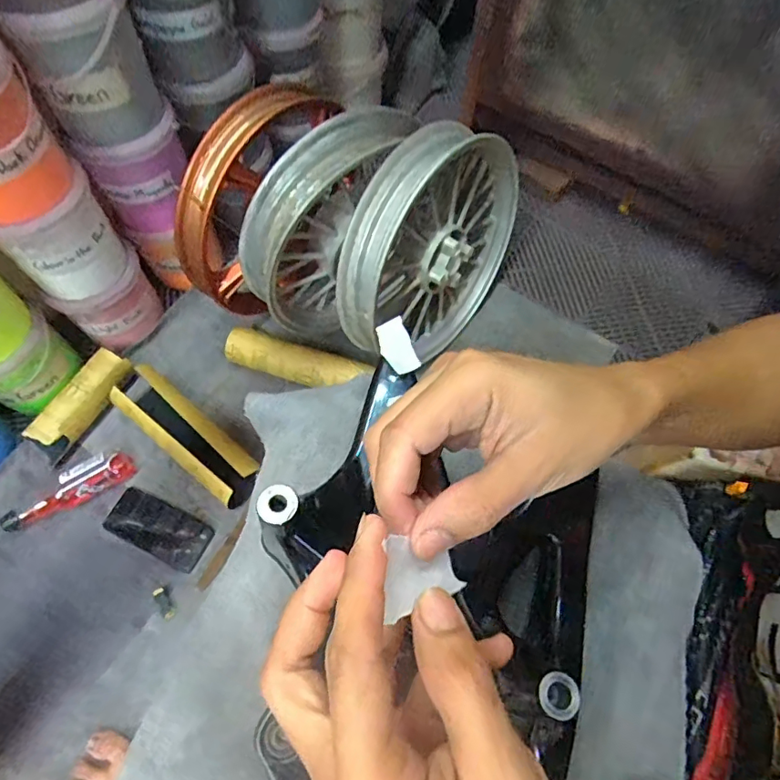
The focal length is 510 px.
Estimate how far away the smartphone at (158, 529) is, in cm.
82.6
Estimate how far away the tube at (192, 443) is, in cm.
85.3
